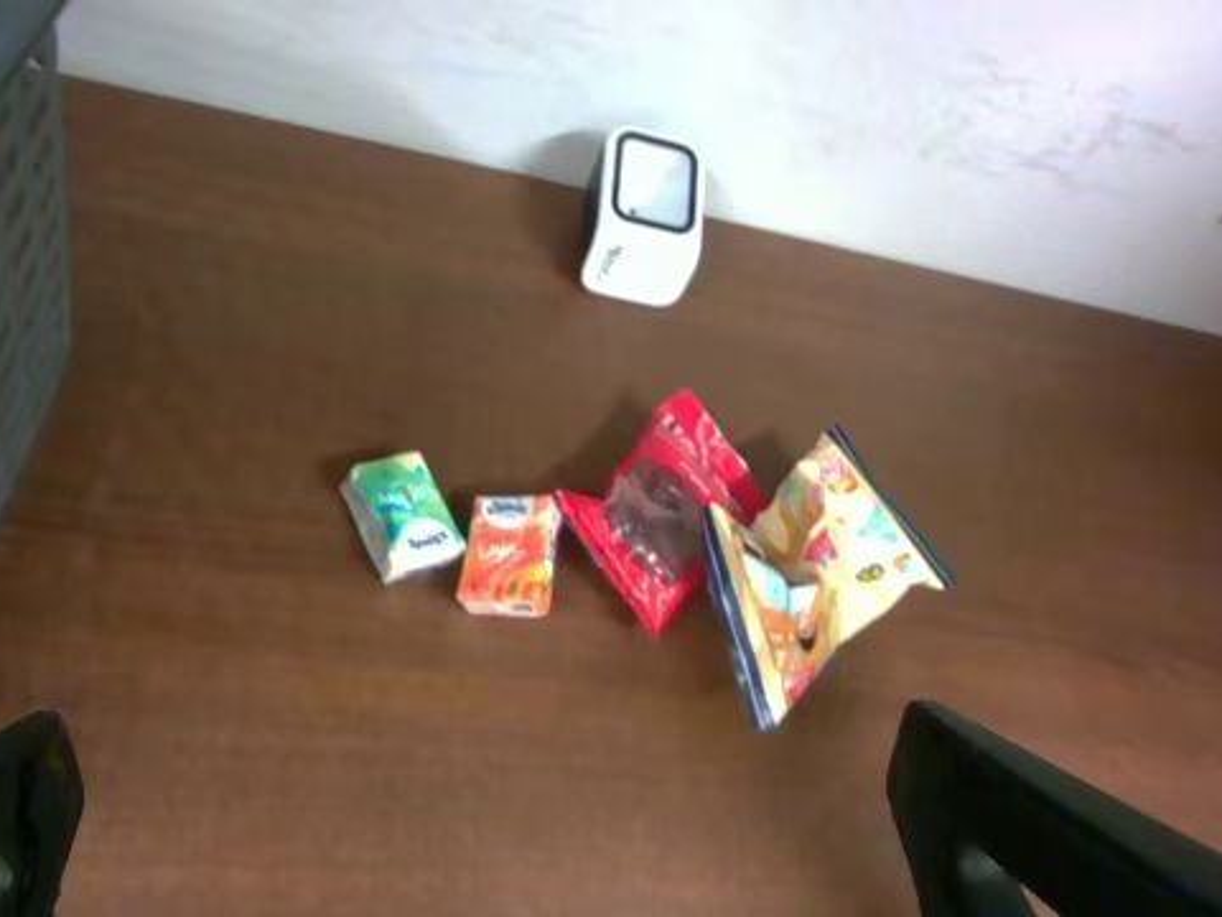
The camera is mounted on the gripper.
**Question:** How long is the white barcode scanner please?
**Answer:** About 13.9 centimeters

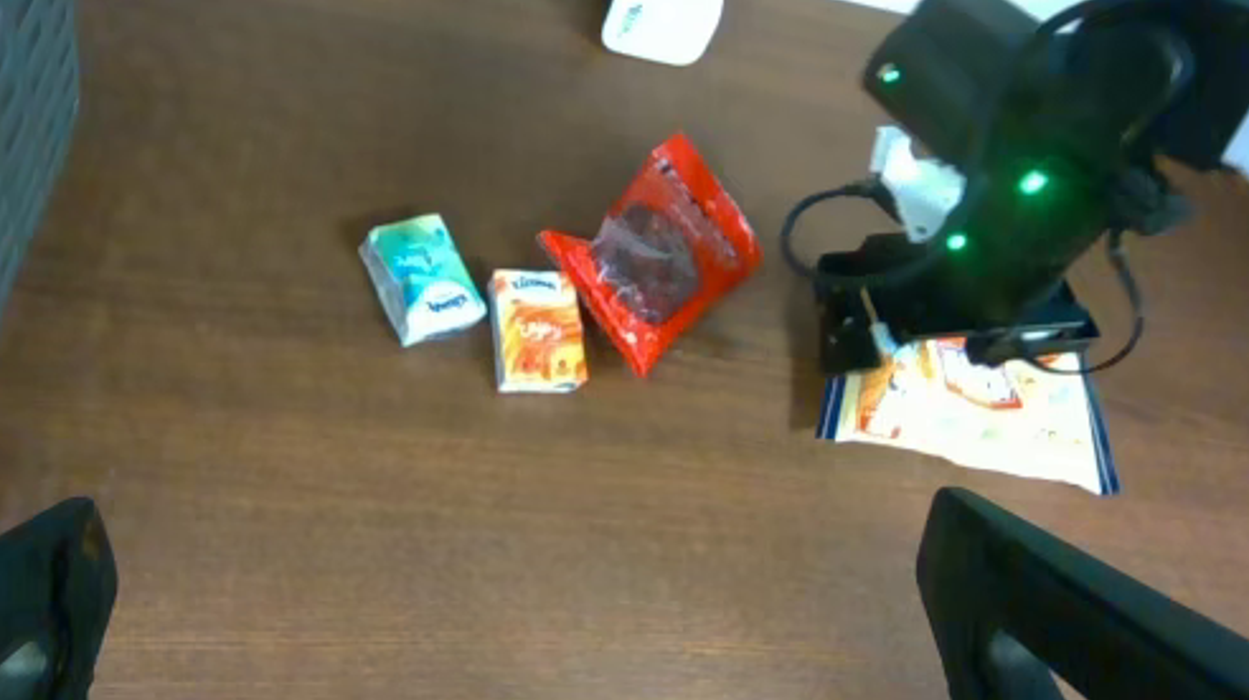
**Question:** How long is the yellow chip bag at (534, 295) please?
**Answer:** About 7.4 centimeters

